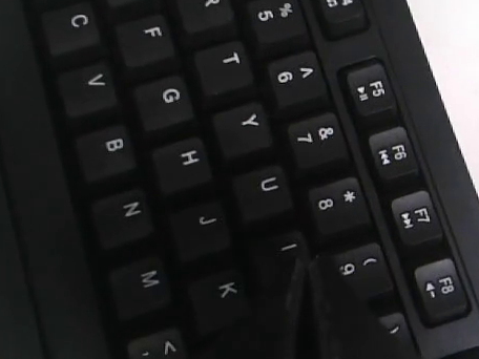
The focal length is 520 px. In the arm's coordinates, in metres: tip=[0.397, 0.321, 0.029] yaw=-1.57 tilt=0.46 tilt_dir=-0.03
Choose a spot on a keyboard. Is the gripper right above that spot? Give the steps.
Keyboard: at (195, 117)
Going straight down, the gripper lands at: (301, 310)
Error right in the image ≈ -0.031 m
Error up in the image ≈ 0.052 m
Image right, in the arm's axes = (cos(yaw), sin(yaw)) = (cos(-1.57), sin(-1.57)) = (0.001, -1.000)
Image up, in the arm's axes = (-sin(yaw), cos(yaw)) = (1.000, 0.001)
Move = error right × image right + error up × image up = -0.031 × (0.001, -1.000) + 0.052 × (1.000, 0.001) = (0.052, 0.031) m
Goal = tip + move = (0.397, 0.321) + (0.052, 0.031) = (0.449, 0.352) m
Distance to move = √(0.052² + 0.031²) = 0.061 m
Lined up (within 0.02 m)? 0.061 ≥ 0.02, so no
